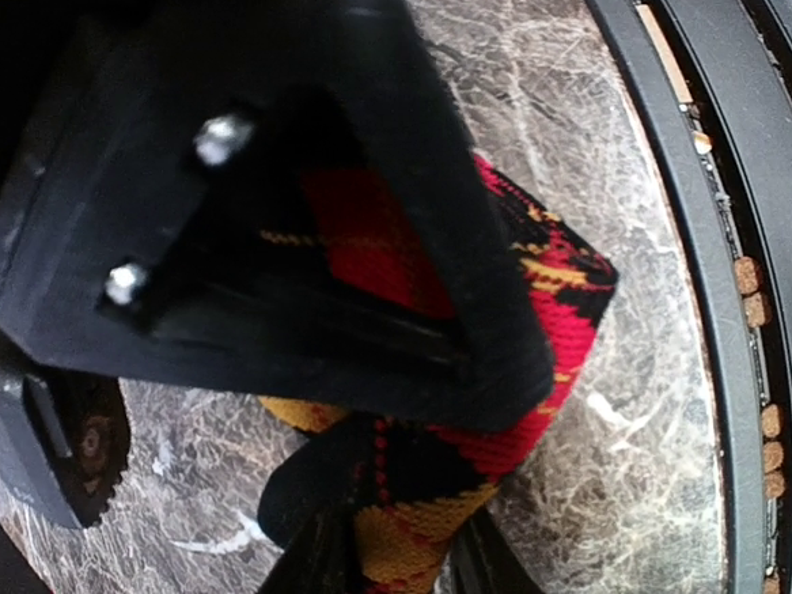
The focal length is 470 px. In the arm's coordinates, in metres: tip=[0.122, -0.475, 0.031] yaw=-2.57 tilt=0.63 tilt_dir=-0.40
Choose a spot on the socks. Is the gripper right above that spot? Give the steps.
Socks: pixel (569, 335)
Where the gripper would land: (396, 512)
Error right in the picture ≈ 0.035 m
Error up in the picture ≈ 0.038 m
Picture right, in the arm's axes = (cos(yaw), sin(yaw)) = (cos(-2.57), sin(-2.57)) = (-0.841, -0.541)
Picture up, in the arm's axes = (-sin(yaw), cos(yaw)) = (0.541, -0.841)
Move = error right × picture right + error up × picture up = 0.035 × (-0.841, -0.541) + 0.038 × (0.541, -0.841) = (-0.009, -0.051) m
New position = tip + move = (0.122, -0.475) + (-0.009, -0.051) = (0.113, -0.526) m
Distance to move = √((-0.009)² + (-0.051)²) = 0.052 m
Lined up (within 0.02 m)? 0.052 ≥ 0.02, so no
